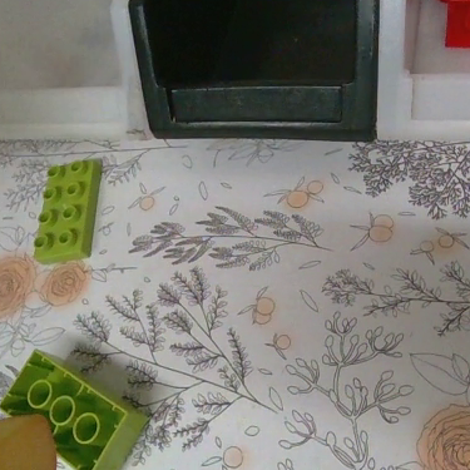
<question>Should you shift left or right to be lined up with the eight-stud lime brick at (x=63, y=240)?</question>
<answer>Left.</answer>
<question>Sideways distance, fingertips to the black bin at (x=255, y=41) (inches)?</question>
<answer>0.2 inches left.</answer>
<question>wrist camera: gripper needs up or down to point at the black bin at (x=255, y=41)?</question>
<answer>Up.</answer>
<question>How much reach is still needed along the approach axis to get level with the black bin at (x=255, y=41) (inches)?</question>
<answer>~10.6 inches.</answer>
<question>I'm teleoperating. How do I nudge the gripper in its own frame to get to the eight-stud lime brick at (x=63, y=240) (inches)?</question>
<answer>4.5 inches left, 1.5 inches down and 7.3 inches forward.</answer>
